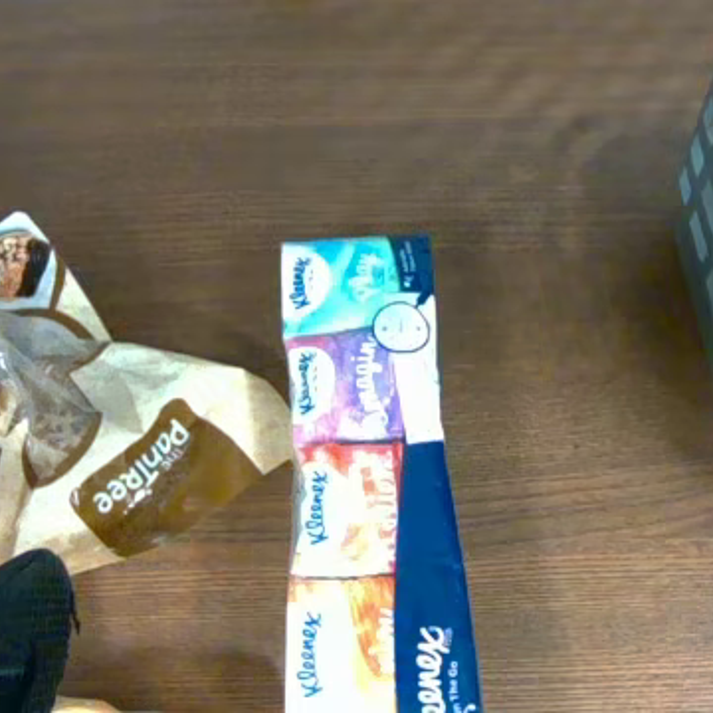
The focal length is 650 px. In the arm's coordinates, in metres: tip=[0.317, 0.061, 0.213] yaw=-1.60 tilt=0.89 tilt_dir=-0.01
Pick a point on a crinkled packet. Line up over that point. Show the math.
Crinkled packet: pixel (137, 432)
Spot straight below the gripper: (423, 628)
Gap right in the image ≈ -0.130 m
Gap up in the image ≈ 0.081 m
Image right, in the arm's axes = (cos(yaw), sin(yaw)) = (cos(-1.60), sin(-1.60)) = (-0.029, -1.000)
Image up, in the arm's axes = (-sin(yaw), cos(yaw)) = (1.000, -0.029)
Move = gap right × image right + gap up × image up = -0.130 × (-0.029, -1.000) + 0.081 × (1.000, -0.029) = (0.085, 0.128) m
Target = tip + move = (0.317, 0.061) + (0.085, 0.128) = (0.402, 0.189) m
Distance to move = √(0.085² + 0.128²) = 0.154 m
Lined up before moving (within 0.02 m)? 0.154 ≥ 0.02, so no
